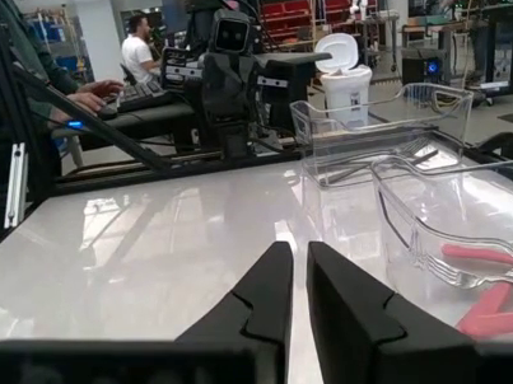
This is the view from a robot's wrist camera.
What's the distance between the gripper's fingertips and the red handle @ column 455, row 251 in centimeters? No need to be exact. Leave out the unit.

33

What's the distance between the gripper's fingertips and the pink handle @ column 505, row 322 in centimeters? No need to be exact. Leave out the unit.

28

